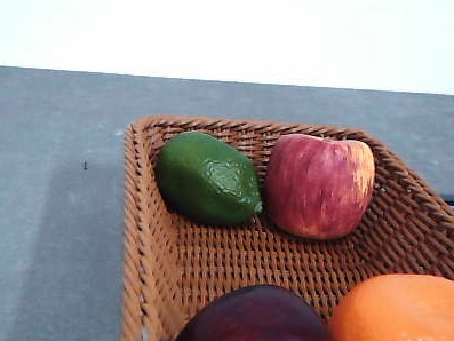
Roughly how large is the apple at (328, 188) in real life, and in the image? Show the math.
Physical size ~ 6.8 cm
Endpoints: (265, 181), (371, 193)
Size in the image = sqrt((371 - 265)**2 + (193 - 181)**2) = 107 px
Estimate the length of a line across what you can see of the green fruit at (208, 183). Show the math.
Physical size ~ 6.2 cm
Endpoints: (208, 135), (208, 223)
Size in the image = 223 - 135 = 88 px
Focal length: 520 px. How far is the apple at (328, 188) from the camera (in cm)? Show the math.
Distance = focal length * physical size / size in the image = 520 * 6.8 / 107 = 33.0 cm
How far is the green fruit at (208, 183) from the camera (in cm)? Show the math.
Distance = focal length * physical size / size in the image = 520 * 6.2 / 88 = 36.6 cm
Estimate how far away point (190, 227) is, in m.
0.375
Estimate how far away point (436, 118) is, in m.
0.656
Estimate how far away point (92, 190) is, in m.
0.433
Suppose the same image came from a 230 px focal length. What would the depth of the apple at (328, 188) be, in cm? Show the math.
Distance = focal length * physical size / size in the image = 230 * 6.8 / 107 = 14.6 cm
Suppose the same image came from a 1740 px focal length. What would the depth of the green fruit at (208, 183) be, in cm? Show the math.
Distance = focal length * physical size / size in the image = 1740 * 6.2 / 88 = 122.6 cm
